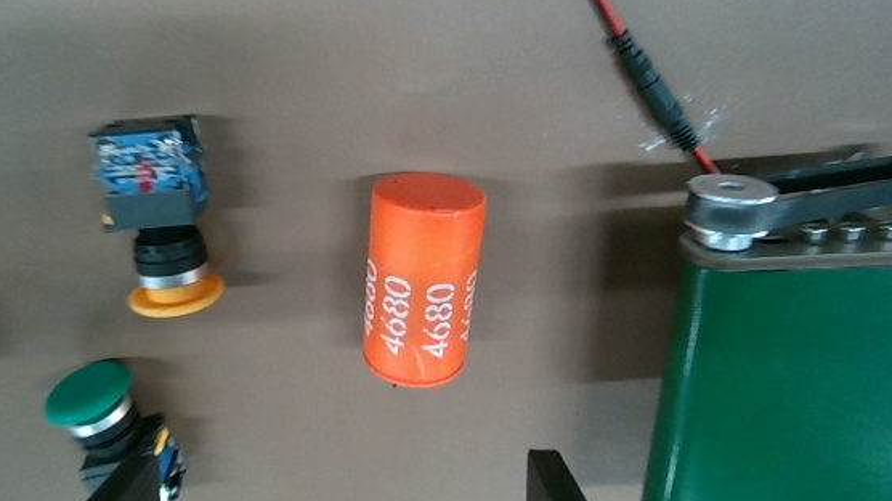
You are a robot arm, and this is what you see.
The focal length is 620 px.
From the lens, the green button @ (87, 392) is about 281 mm away.
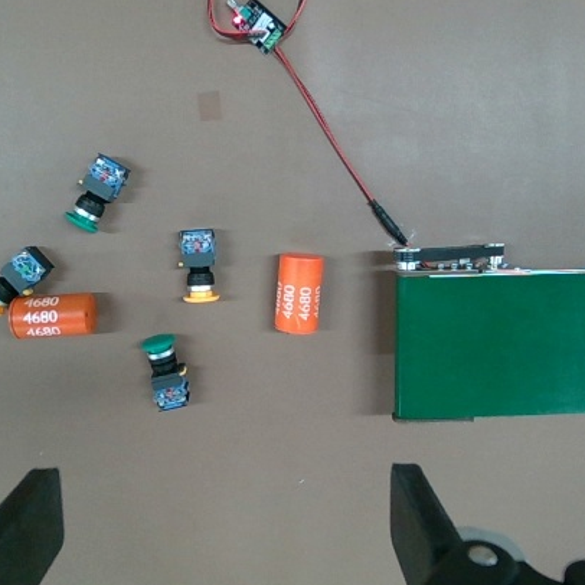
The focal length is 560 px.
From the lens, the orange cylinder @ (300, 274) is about 576 mm away.
